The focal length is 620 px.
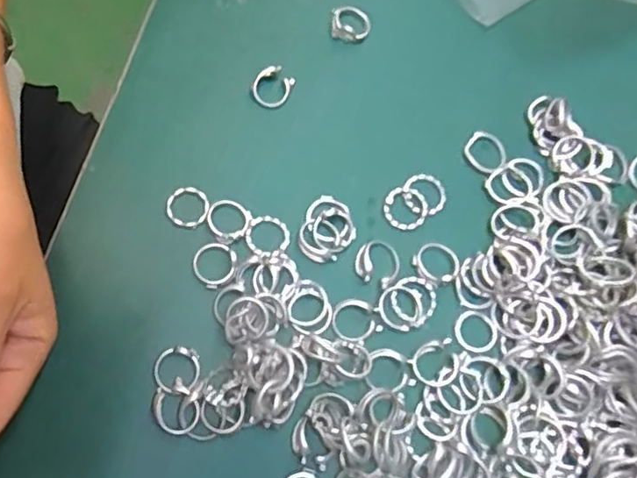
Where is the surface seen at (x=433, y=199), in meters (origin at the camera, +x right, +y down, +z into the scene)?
(0.057, -0.021, 0.341)

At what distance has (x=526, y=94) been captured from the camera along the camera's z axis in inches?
14.67

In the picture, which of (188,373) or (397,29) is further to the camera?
(397,29)

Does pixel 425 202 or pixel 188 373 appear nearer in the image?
pixel 188 373

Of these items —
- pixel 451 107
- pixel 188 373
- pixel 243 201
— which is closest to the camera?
pixel 188 373

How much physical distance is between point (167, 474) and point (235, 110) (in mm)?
186

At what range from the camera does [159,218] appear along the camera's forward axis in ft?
1.00

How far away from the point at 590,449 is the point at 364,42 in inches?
9.08

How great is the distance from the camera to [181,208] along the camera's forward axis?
0.31 metres

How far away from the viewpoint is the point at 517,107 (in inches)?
14.47

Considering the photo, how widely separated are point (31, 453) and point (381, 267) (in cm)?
18.9

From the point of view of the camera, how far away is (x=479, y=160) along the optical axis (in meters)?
0.36

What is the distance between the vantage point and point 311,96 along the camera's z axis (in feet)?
1.12

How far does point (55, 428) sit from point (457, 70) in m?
0.28

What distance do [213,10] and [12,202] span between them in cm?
17.6

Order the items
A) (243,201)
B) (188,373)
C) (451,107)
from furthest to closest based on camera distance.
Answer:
1. (451,107)
2. (243,201)
3. (188,373)

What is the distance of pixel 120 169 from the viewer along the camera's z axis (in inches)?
12.01

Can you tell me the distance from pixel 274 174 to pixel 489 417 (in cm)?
15.5

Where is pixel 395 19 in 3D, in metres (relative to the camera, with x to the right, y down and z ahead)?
(0.042, -0.128, 0.370)

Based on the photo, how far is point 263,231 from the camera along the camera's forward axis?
31.5 centimetres

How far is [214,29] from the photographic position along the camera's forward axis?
344 millimetres

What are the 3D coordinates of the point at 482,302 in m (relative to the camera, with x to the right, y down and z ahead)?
(0.077, 0.030, 0.333)
